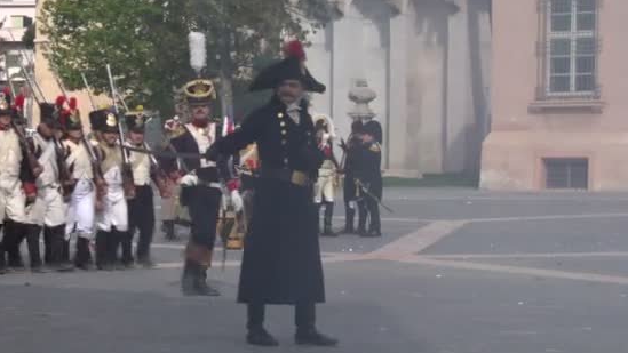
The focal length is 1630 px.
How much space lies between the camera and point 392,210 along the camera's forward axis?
27.7 metres

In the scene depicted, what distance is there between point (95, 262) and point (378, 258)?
3023mm

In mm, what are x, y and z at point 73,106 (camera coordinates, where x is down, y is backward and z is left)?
(-718, -16723, 2473)

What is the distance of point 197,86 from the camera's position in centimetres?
1385

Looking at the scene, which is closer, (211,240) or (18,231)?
(211,240)

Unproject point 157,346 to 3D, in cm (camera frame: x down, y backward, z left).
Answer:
(106, -1016, 98)

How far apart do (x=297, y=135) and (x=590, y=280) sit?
16.1ft

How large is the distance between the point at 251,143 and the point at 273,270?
936 millimetres

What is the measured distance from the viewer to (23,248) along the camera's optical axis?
19333mm

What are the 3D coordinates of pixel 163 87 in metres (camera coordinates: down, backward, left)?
(-2.40, -43.76, 4.07)

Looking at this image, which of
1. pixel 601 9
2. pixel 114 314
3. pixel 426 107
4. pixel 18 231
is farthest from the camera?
pixel 426 107

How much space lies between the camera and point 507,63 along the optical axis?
1404 inches

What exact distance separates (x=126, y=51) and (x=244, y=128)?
34.5m

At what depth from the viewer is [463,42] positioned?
51.2 meters

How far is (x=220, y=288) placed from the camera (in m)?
14.1

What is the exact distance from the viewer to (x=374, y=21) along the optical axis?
2036 inches

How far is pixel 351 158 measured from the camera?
888 inches

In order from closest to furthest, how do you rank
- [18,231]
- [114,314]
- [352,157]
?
[114,314] → [18,231] → [352,157]

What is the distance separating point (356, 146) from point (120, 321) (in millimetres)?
11206

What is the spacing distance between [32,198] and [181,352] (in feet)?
20.5

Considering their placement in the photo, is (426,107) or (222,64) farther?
(426,107)

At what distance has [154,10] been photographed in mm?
43130

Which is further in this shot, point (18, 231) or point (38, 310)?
point (18, 231)
